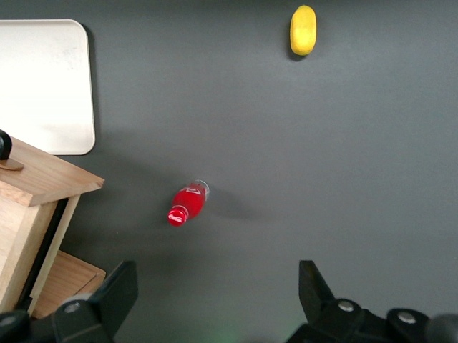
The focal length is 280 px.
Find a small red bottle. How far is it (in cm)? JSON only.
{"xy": [188, 201], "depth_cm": 45.6}
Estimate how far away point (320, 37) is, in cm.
55.3
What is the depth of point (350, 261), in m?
0.620
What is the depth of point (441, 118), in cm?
57.3
